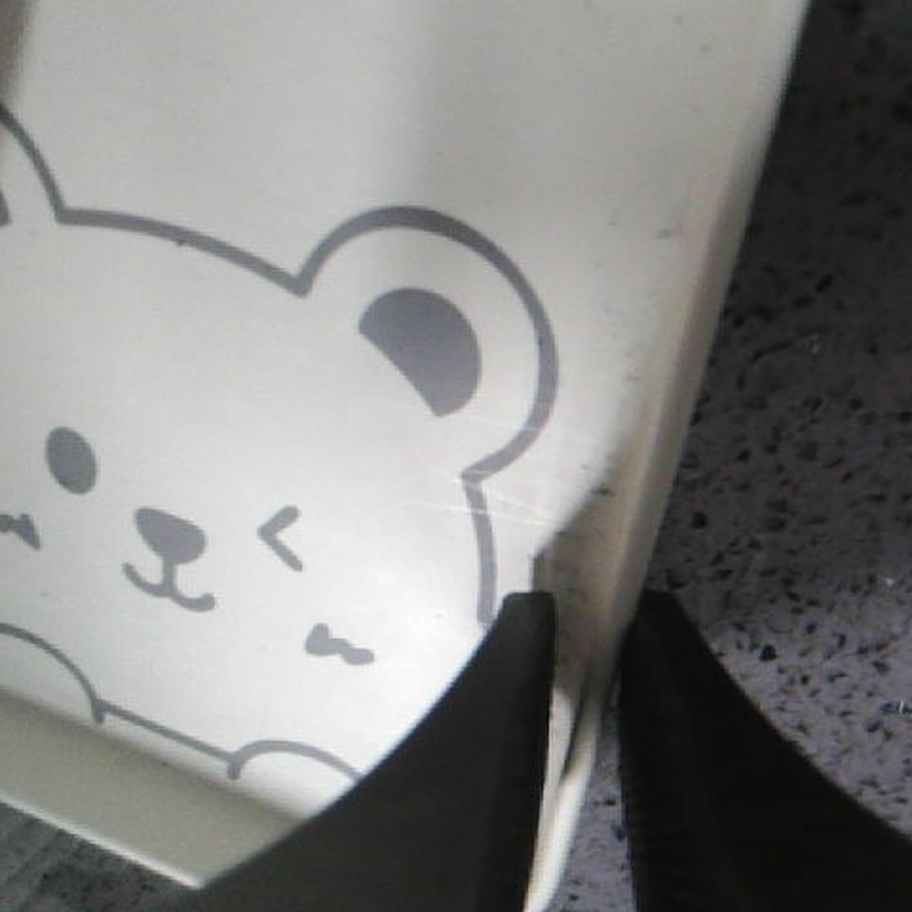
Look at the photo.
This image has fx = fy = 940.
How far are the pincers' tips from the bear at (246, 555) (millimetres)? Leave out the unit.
60
